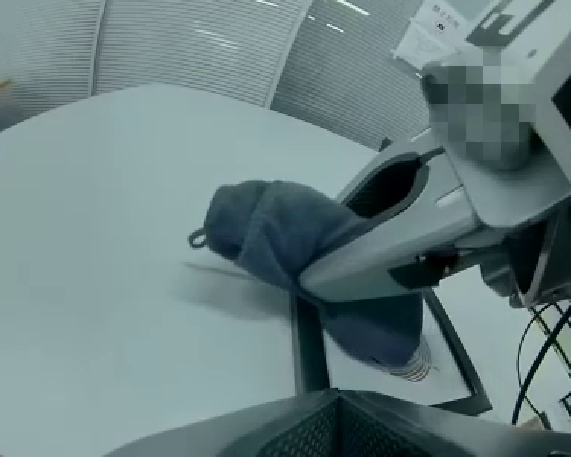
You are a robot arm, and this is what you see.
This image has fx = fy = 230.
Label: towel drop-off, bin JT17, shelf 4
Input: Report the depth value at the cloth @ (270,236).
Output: approx. 0.130 m
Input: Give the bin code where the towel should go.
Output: JT17
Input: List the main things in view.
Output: Blue cloth, robot gripper, white table, dark-framed object, window blinds, cables
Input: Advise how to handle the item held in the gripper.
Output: Grip it firmly by a thick fold and lift it clear so it doesn't drag or snag.
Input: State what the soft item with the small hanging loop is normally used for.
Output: It is normally used for wiping or drying things.
